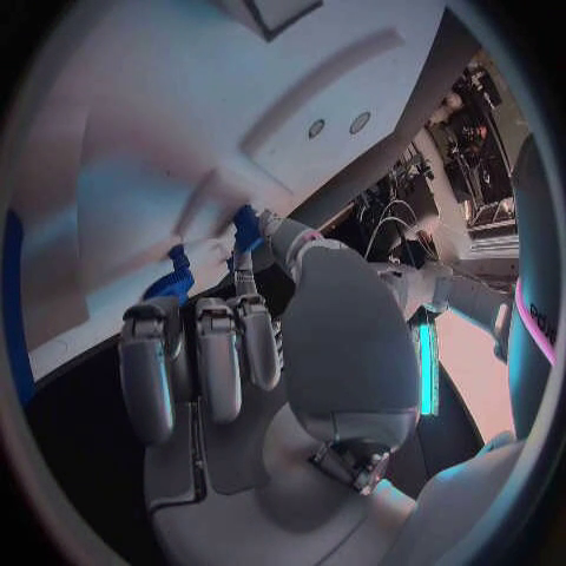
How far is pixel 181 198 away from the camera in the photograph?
0.249 feet

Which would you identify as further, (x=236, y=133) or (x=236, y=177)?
(x=236, y=177)

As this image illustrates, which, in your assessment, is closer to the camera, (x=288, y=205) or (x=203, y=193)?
(x=203, y=193)

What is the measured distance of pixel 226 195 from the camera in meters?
0.101

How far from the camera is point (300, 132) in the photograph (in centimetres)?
8.2

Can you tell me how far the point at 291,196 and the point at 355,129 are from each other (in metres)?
0.091

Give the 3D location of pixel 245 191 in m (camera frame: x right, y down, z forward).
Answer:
(-0.024, -0.055, 0.112)

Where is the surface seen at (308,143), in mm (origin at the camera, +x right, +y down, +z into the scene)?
(21, -80, 97)

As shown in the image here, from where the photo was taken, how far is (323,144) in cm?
10.7

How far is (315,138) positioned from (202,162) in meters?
0.078

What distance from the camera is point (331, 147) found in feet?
0.390

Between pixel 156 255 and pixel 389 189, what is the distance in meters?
0.871

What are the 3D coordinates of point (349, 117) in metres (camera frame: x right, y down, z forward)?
(0.052, -0.097, 0.086)

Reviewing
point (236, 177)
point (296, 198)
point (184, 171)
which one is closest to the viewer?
point (184, 171)

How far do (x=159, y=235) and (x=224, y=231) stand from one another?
6.3 centimetres

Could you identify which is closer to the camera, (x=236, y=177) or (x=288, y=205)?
(x=236, y=177)

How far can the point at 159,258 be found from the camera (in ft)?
0.357

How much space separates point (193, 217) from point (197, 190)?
0.021 m

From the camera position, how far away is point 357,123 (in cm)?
9.7

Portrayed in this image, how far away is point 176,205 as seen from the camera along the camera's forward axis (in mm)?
78

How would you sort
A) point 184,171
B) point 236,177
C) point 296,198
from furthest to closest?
point 296,198 → point 236,177 → point 184,171

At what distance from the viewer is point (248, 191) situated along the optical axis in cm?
11.4

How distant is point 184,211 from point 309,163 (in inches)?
4.17
